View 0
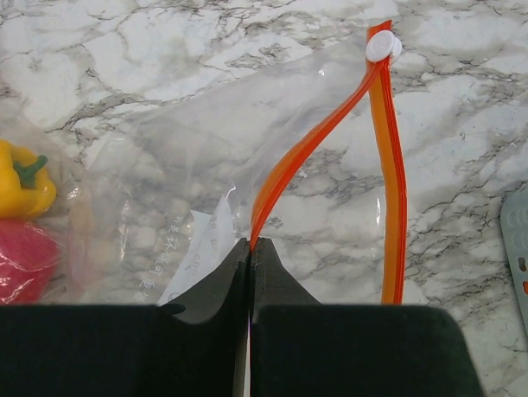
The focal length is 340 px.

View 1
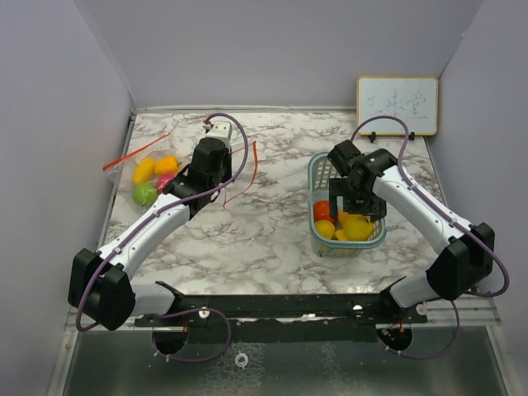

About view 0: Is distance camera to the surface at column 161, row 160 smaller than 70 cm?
yes
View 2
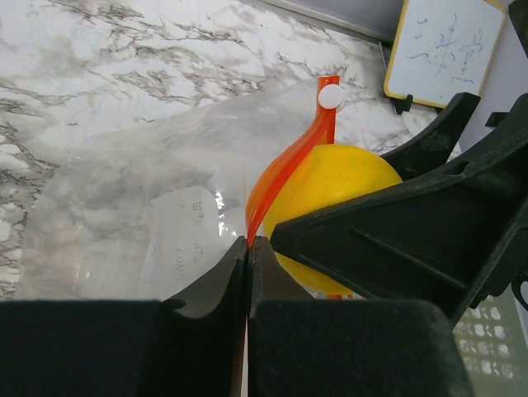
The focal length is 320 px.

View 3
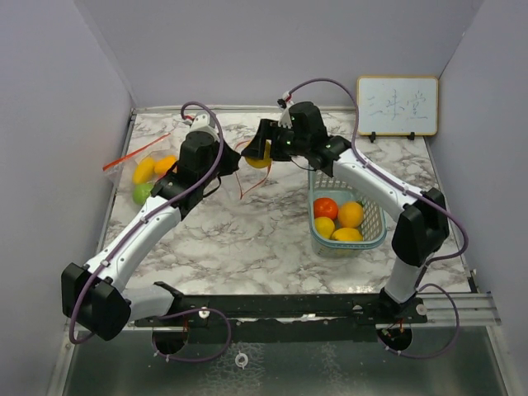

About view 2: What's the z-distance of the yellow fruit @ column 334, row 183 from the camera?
~14.7 cm
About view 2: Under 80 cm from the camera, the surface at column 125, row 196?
yes
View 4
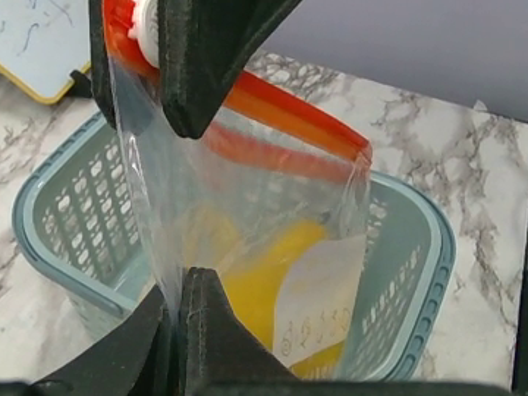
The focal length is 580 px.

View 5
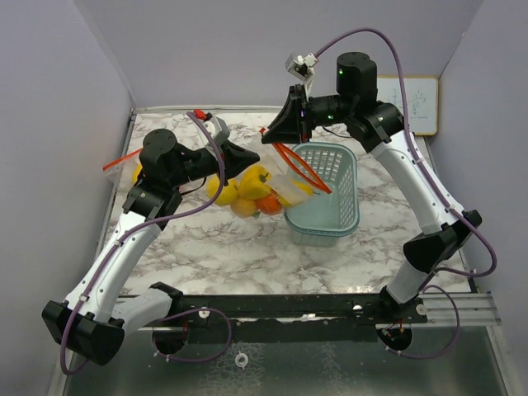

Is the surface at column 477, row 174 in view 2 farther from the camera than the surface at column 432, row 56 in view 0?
no
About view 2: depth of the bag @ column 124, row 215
~35.4 cm
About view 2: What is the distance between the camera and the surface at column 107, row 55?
~38.3 cm
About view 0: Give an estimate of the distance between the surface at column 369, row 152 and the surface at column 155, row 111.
~23.3 cm
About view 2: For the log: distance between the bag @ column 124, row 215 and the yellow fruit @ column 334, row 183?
~28.0 cm
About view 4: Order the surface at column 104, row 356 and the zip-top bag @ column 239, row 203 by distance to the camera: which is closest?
the surface at column 104, row 356
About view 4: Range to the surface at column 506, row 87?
~81.0 cm
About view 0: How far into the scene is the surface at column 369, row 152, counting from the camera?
~36.2 cm
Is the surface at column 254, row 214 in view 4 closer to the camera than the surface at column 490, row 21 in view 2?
yes
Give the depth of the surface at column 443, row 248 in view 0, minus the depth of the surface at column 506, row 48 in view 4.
-43.1 cm
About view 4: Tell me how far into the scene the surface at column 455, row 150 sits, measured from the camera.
~73.9 cm
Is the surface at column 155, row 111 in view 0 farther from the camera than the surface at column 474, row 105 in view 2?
yes
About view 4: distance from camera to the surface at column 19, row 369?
~49.6 cm
